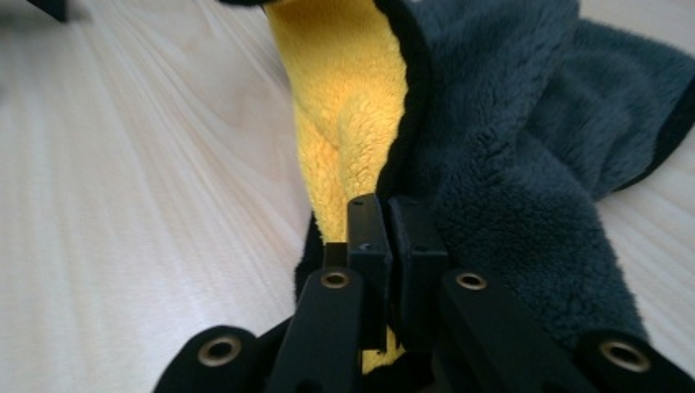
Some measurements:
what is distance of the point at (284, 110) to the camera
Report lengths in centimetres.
~18.1 centimetres
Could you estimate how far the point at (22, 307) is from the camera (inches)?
~5.3 inches
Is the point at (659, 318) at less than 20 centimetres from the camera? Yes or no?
yes
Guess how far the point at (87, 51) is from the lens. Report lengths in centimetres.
~22.9 centimetres
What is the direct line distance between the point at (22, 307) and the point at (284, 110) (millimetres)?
~134 millimetres
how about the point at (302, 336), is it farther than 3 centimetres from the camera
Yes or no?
yes
